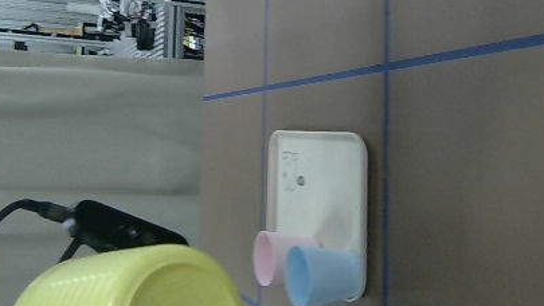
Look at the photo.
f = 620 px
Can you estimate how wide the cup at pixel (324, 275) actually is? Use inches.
about 2.6 inches

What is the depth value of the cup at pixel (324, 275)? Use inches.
about 30.4 inches

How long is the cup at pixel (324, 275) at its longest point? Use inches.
about 3.8 inches

